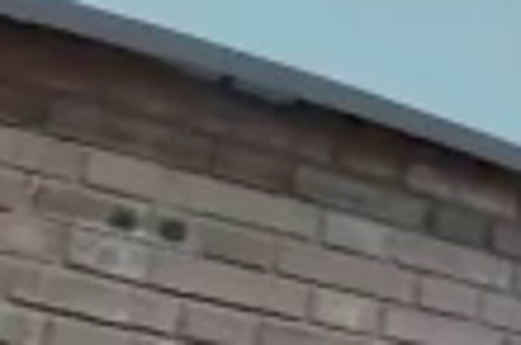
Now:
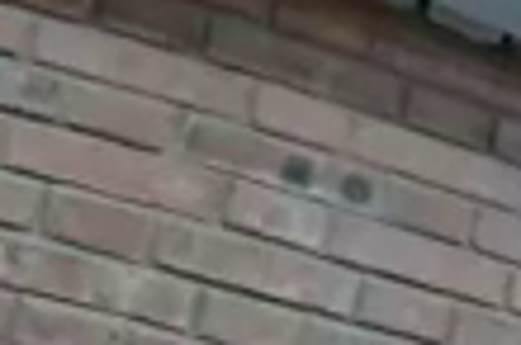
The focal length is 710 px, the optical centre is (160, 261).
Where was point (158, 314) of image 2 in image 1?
[15, 338]
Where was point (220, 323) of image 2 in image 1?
[65, 344]
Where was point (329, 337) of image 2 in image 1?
out of view
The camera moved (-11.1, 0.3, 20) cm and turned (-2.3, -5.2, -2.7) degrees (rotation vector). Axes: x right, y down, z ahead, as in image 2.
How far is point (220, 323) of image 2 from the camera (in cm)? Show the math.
Same point in image 1: (65, 344)
Lens distortion: small
With the camera's turn undone = (65, 344) rotated by (2.3, 5.2, 2.7) degrees = (127, 312)
Disparity in x = 127 - 220 = -93 px
Pixels from centre = 127 - 160 = -33 px
Depth = (focal length × move right - pixels from centre × move ahead) / disparity = (710 × (-11.1) - (-33) × 20) / (-93) = (-7881 - (-660)) / (-93) = -7221 / (-93) = 77.6 cm
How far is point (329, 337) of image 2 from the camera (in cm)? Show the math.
Same point in image 1: out of view, so can't triangulate
Depth ≈ 78.3 cm
